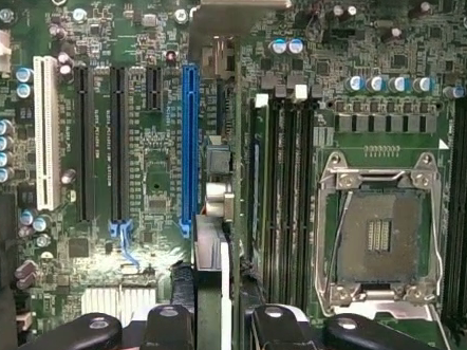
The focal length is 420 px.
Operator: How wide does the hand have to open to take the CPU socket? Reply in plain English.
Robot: The CPU socket has a width of 0.075 meters.
